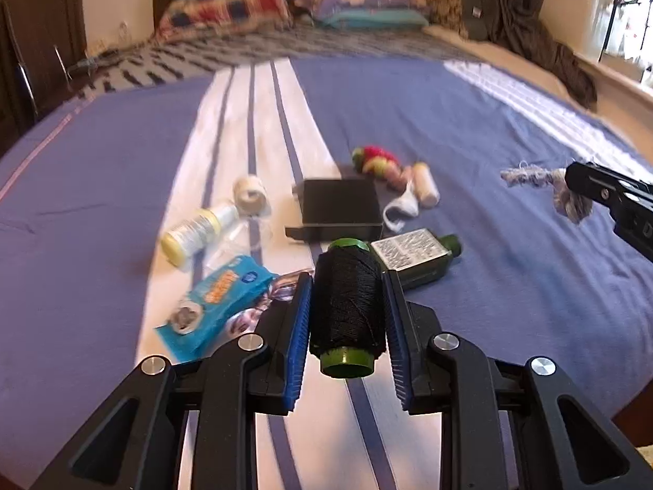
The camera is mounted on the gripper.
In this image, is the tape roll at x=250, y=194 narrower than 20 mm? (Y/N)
N

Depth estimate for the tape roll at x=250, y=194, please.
11.9 in

